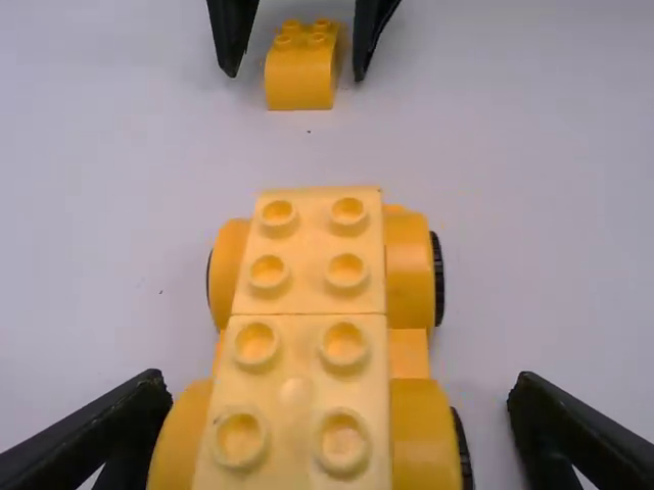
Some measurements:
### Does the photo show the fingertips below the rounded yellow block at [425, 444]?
no

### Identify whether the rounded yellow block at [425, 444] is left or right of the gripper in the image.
right

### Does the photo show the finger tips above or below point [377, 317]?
below

